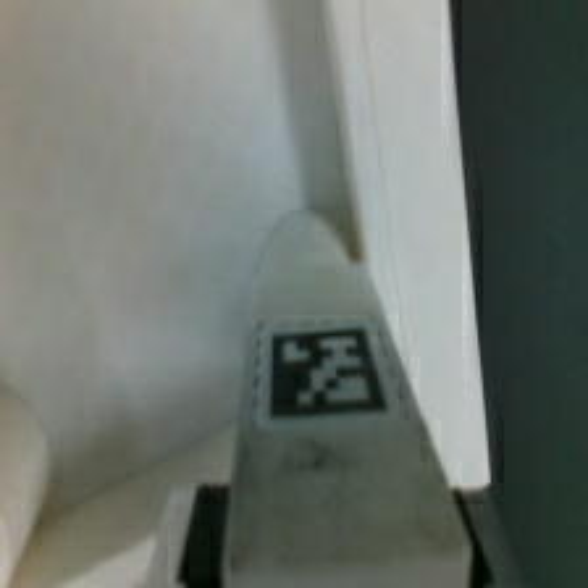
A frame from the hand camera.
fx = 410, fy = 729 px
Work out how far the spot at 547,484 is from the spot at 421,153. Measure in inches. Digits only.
4.4
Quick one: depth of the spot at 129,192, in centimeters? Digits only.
13.4
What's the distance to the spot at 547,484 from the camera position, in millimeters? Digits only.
168
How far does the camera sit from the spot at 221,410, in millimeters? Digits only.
150
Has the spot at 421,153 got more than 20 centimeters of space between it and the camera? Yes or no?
no
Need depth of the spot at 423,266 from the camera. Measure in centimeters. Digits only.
11.5
